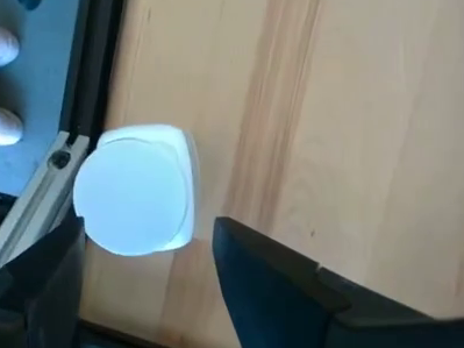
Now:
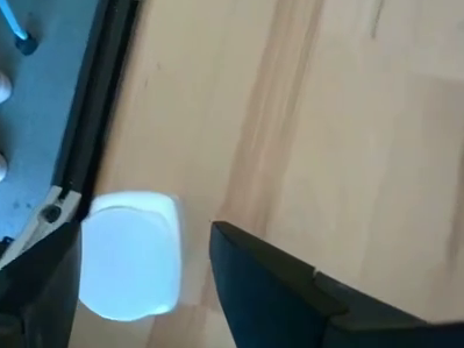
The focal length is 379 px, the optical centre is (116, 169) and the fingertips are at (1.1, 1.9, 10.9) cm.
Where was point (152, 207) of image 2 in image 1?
[160, 138]
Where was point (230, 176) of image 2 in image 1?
[244, 105]
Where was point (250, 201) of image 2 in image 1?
[267, 131]
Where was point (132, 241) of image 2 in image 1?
[138, 172]
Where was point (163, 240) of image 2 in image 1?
[172, 171]
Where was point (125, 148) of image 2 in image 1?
[131, 87]
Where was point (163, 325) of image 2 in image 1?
[180, 261]
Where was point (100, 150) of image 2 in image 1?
[106, 96]
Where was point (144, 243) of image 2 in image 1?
[151, 174]
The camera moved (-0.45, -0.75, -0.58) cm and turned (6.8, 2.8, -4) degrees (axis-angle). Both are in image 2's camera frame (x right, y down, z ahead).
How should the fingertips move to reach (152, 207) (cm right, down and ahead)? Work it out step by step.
In image 1: (160, 138)
Lens distortion: small
With the camera's turn undone = (160, 138) rotated by (-6.8, -2.8, 4) degrees = (142, 186)
Shift in y = 186 − 207 = -21 px
Pixels from centre = 186 − 169 = 17 px
Depth = (focal length × move down − pixels from centre × move ahead) ÷ shift = (379 × (-0.75) − 17 × (-0.58)) ÷ (-21) = (-284.25 − (-9.86)) ÷ (-21) = -274.39 ÷ (-21) = 13.1 cm
Right of the camera = (x − centre x) × depth ÷ focal length = (152 − 116) × 13.1 ÷ 379 = 1.2 cm
Down from the camera = (y − centre y) × depth ÷ focal length = (207 − 169) × 13.1 ÷ 379 = 1.3 cm
Offset = (right, down, depth) − fingertips = (1.2, 1.3, 13.1) − (1.1, 1.9, 10.9) = (0.1, -0.6, 2.2) cm
Is that point where the fingertips would close? no
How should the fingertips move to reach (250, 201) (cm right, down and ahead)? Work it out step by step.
In image 1: (267, 131)
Lens distortion: small, but the point shifts too little to triangulate reliably
Depth ≈ 19.0 cm
Right of the camera = (x − centre x) × depth ÷ focal length = (250 − 116) × 19.0 ÷ 379 = 6.7 cm
Down from the camera = (y − centre y) × depth ÷ focal length = (201 − 169) × 19.0 ÷ 379 = 1.6 cm
Offset = (right, down, depth) − fingertips = (6.7, 1.6, 19.0) − (1.1, 1.9, 10.9) = (5.6, -0.3, 8.1) cm
Is that point where the fingertips would close? no
